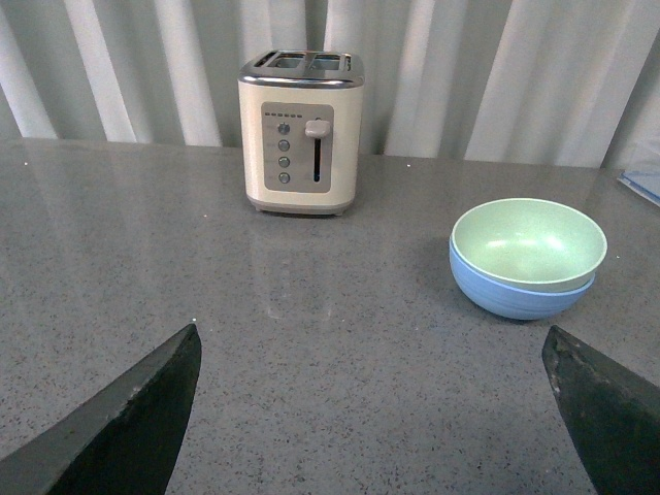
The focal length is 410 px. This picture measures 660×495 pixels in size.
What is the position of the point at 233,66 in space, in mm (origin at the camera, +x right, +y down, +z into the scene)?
(-176, -343, 750)

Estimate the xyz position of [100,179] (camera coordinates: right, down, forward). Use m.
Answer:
(-0.380, -0.122, 0.677)

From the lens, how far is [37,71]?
768 mm

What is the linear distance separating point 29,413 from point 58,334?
0.283ft

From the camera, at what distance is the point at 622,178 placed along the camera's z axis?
28.72 inches

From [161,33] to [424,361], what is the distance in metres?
0.70

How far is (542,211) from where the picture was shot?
0.43m

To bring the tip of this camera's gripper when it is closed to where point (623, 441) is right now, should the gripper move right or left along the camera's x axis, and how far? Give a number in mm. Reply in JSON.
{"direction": "right", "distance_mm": 47}

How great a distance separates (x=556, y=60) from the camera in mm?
693

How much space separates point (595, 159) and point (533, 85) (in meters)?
0.20

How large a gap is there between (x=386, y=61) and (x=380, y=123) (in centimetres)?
11.1

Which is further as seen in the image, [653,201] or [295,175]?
[653,201]

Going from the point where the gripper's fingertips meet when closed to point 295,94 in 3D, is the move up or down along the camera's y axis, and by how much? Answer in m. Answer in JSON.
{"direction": "up", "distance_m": 0.203}

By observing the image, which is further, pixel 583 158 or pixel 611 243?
pixel 583 158

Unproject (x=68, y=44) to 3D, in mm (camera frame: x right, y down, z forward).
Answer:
(-475, -380, 742)

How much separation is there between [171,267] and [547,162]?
2.369ft

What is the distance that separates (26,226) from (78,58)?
1.292 feet

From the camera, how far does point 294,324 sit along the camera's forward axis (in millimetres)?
387

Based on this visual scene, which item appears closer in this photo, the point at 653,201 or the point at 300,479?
the point at 300,479

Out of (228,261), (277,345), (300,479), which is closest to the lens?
(300,479)

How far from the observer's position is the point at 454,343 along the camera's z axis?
36.9 centimetres

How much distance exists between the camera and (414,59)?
68.7 centimetres

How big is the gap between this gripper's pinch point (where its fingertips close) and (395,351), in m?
0.27

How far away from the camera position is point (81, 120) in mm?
835

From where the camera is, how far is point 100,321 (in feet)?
1.26

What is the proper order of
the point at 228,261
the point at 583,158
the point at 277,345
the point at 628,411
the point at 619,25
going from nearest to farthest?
the point at 628,411
the point at 277,345
the point at 228,261
the point at 619,25
the point at 583,158

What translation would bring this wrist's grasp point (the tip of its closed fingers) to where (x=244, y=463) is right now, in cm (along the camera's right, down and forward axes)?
(-6.5, 11.6, 16.7)
